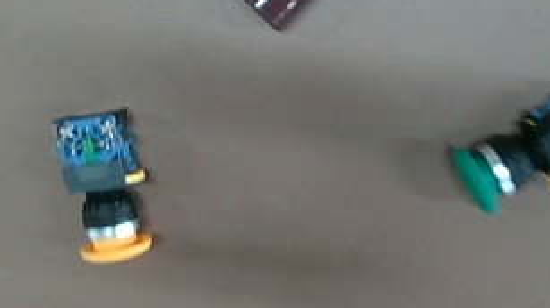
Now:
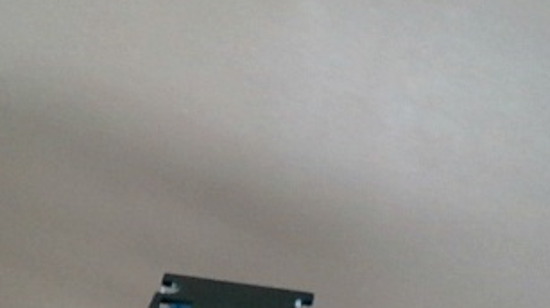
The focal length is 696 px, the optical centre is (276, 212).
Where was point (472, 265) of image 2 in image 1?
[80, 20]
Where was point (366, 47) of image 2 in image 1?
out of view
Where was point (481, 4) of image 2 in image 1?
out of view
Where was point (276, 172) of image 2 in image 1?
out of view
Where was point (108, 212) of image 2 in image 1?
out of view
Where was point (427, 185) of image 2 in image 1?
out of view
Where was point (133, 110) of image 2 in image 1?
out of view
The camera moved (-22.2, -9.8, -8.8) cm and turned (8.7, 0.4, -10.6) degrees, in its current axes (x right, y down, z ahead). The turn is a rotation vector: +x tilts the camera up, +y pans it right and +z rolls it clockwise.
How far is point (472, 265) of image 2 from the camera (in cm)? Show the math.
Match in image 1: (80, 20)
Lens distortion: small
With the camera's turn undone = (80, 20) rotated by (-8.7, -0.4, 10.6) degrees = (109, 97)
Disparity in x = 109 − 472 = -363 px
Pixels from centre = 109 − 276 = -167 px
Depth = (focal length × move right − pixels from centre × move ahead) / disparity = (696 × (-22.2) − (-167) × (-8.8)) / (-363) = (-15451.2 − 1469.6) / (-363) = -16920.8 / (-363) = 46.6 cm
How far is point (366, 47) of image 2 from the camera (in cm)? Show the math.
Match in image 1: out of view, so can't triangulate
Depth ≈ 45.0 cm
